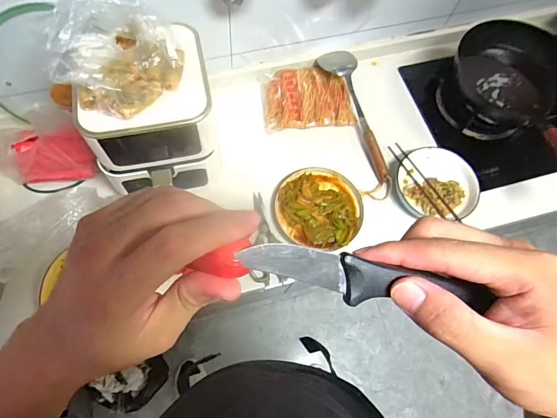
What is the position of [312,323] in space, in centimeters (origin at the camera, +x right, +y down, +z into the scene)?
(14.0, 47.8, 152.2)

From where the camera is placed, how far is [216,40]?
82.3 centimetres

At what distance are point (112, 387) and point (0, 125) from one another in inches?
33.03

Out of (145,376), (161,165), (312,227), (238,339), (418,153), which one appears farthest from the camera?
(238,339)

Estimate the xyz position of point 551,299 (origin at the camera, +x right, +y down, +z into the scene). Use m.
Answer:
(0.130, 0.043, 0.180)

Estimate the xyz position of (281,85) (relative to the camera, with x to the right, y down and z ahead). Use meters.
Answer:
(0.006, -0.322, 0.944)

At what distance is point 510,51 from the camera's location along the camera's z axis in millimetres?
974

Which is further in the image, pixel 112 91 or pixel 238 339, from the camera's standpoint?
pixel 238 339

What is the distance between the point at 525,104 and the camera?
94.1 cm

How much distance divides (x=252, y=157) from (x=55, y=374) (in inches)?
27.40

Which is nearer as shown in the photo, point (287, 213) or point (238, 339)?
point (287, 213)

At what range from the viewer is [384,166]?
0.886 m

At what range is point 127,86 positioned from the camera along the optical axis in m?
0.582

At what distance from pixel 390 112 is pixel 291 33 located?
35.8 cm

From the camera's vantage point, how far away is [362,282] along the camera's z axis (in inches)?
7.77

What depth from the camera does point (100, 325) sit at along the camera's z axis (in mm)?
176

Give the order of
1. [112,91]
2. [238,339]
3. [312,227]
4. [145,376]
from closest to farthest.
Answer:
[112,91] < [312,227] < [145,376] < [238,339]

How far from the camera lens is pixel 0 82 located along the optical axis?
732 mm

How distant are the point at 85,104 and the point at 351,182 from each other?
57.9cm

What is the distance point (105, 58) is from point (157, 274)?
55.4 centimetres

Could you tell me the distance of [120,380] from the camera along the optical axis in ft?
3.757

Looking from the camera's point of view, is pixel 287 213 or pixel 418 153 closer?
pixel 287 213

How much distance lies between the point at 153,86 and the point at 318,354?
1240 millimetres
